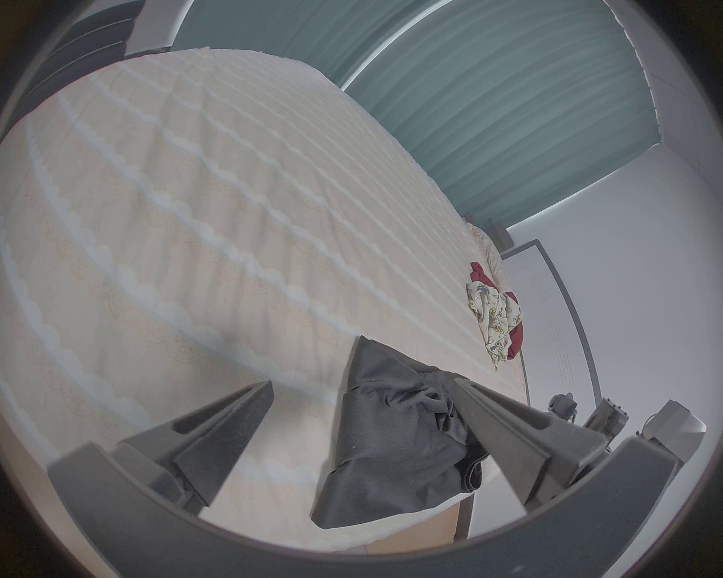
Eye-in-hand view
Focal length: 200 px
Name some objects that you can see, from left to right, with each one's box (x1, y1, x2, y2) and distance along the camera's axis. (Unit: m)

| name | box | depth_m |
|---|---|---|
| white patterned cloth | [467, 281, 522, 369] | 0.599 |
| red cloth | [470, 262, 523, 359] | 0.651 |

